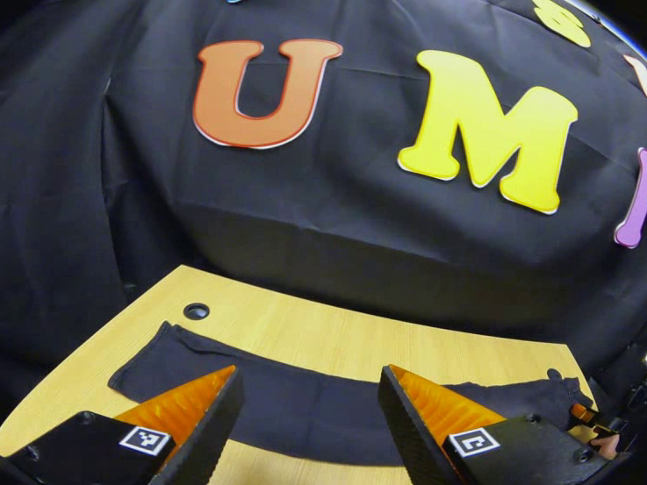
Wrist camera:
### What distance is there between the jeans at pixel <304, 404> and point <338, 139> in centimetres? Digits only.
48.8

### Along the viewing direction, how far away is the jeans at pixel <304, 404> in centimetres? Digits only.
31.9

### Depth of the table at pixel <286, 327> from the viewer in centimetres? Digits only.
48.4

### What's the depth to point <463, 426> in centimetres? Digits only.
7.1

